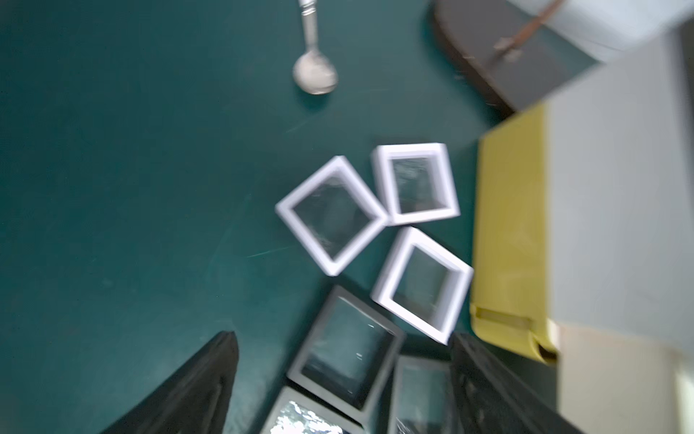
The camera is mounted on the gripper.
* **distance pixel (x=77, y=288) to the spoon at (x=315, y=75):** 23 centimeters
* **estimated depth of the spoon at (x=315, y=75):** 22 centimeters
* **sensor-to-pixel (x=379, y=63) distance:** 26 centimeters
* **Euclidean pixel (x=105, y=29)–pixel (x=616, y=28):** 61 centimeters
